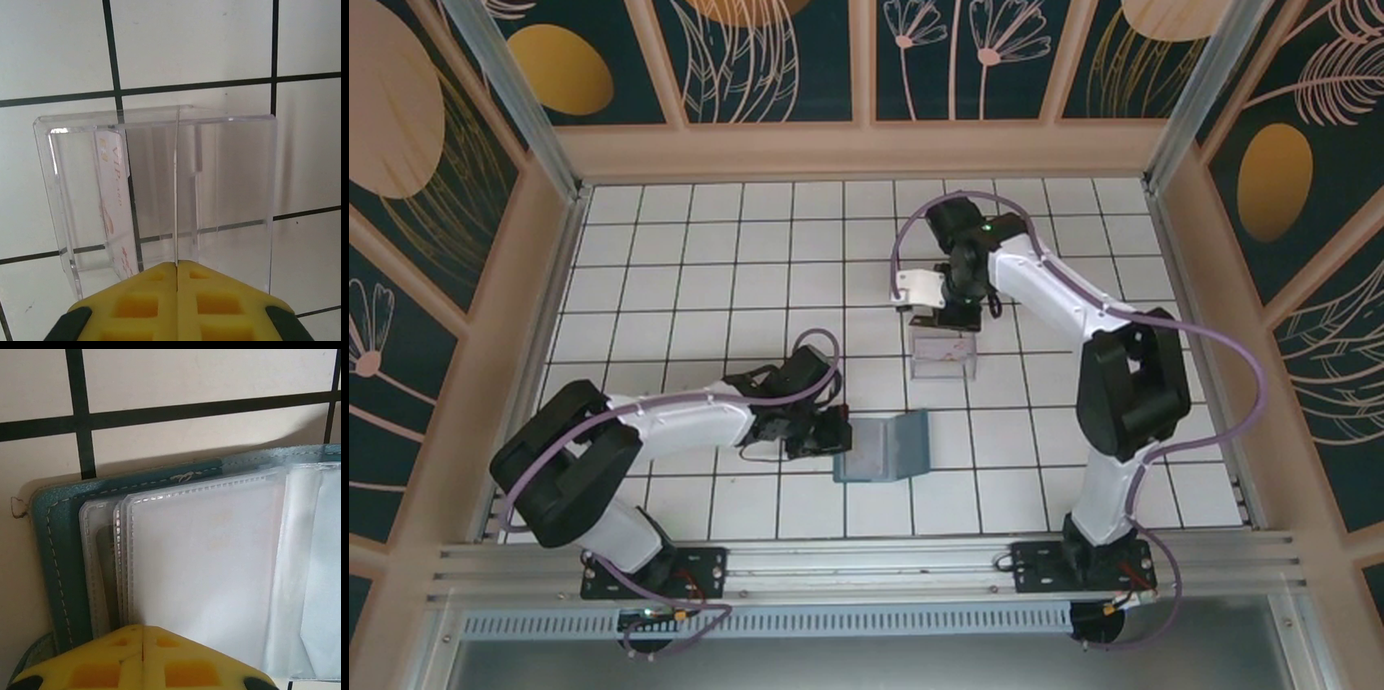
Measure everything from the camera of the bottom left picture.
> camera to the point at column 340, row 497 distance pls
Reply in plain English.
The distance from the camera to the point at column 340, row 497 is 11.7 centimeters.
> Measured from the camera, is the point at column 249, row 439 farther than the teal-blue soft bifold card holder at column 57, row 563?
Yes
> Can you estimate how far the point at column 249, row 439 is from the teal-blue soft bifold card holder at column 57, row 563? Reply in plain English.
From the teal-blue soft bifold card holder at column 57, row 563 to the point at column 249, row 439 it is 7.3 centimeters.
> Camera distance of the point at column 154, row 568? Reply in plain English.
Measured from the camera, the point at column 154, row 568 is 8.7 centimeters away.
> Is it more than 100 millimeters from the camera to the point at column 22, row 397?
No
